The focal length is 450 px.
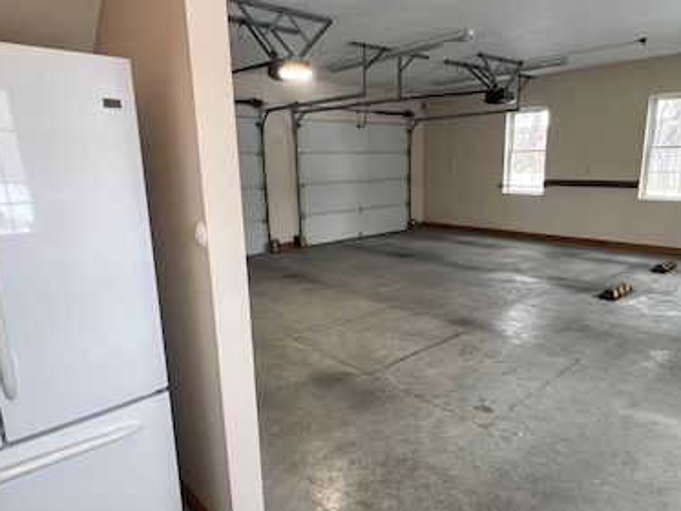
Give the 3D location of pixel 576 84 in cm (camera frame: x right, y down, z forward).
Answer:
(391, -281, 722)

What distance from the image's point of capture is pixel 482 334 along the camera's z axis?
148 inches

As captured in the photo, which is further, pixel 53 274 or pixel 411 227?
pixel 411 227

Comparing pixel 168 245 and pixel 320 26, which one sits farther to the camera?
pixel 320 26

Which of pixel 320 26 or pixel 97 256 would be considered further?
pixel 320 26

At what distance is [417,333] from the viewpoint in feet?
12.7

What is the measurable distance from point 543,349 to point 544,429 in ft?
3.70

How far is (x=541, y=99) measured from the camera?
7.69 meters

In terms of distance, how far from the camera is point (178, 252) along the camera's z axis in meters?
1.69

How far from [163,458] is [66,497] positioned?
0.29 meters

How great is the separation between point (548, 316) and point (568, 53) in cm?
390

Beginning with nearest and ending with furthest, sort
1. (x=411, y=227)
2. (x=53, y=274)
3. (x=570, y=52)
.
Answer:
(x=53, y=274), (x=570, y=52), (x=411, y=227)

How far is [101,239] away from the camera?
1.40 m

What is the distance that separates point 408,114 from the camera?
9386 millimetres

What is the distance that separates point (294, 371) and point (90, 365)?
197 centimetres

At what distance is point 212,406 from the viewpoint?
1.64 metres

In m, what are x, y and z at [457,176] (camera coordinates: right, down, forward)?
(2.49, -1.66, 9.31)

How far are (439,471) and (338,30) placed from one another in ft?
14.1

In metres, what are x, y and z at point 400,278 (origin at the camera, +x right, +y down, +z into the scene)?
(0.81, 0.29, 5.77)

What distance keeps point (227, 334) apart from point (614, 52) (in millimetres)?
6607

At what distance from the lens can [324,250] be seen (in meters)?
7.86

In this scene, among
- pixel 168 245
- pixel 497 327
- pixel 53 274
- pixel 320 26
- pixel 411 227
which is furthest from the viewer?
pixel 411 227

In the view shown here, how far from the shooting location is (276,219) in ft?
26.2
